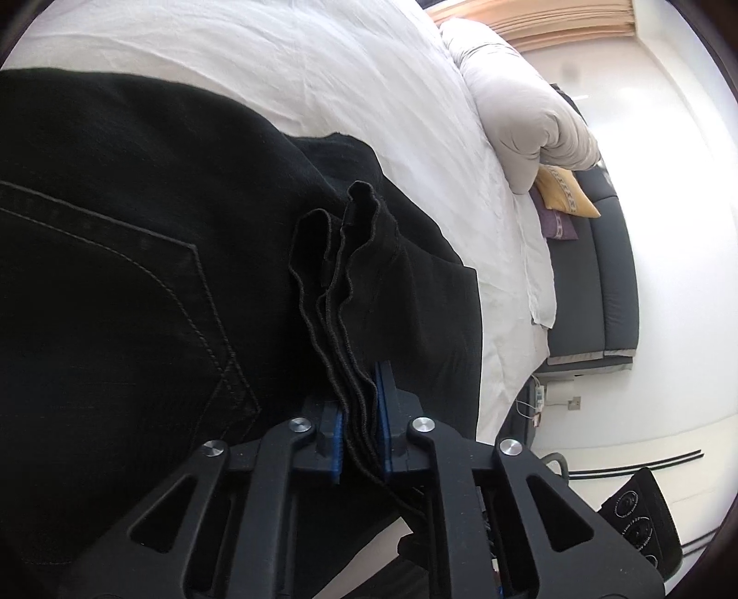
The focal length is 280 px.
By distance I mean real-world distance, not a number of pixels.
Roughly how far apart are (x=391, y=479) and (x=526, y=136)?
1138mm

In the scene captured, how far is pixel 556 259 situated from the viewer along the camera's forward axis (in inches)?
48.42

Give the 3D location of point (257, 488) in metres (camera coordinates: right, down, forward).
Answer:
(-0.022, 0.041, 0.048)

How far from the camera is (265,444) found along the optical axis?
6.3cm

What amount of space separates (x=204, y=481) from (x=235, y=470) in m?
0.010

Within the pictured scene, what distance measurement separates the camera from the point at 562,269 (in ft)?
3.992

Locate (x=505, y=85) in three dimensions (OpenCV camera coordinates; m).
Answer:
(0.554, -0.797, 0.733)

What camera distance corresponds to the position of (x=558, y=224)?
44.44 inches

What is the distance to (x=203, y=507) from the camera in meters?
0.041

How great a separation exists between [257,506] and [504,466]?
0.190 feet

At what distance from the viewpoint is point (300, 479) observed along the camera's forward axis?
0.203 ft

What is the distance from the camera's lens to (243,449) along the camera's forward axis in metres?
0.065

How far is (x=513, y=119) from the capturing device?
30.25 inches
